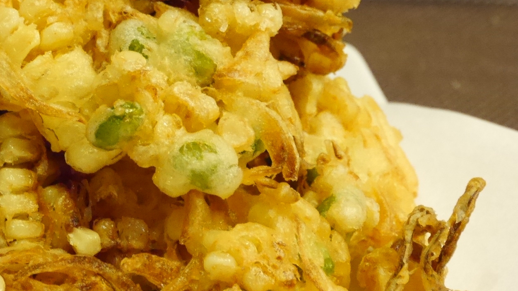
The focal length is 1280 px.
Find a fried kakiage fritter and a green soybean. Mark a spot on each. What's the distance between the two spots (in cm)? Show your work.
Fried kakiage fritter: pixel (237, 265), depth ≈ 22.7 cm
Green soybean: pixel (119, 125), depth ≈ 23.0 cm
Difference across the image ≈ 3.3 cm
Depth difference = 23.0 − 22.7 = 0.3 cm
Distance = √(difference across the image² + depth difference²) = √(3.3² + 0.3²) = 3.3 cm
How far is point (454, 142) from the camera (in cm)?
31.8
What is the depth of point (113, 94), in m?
0.236
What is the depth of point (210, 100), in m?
0.236
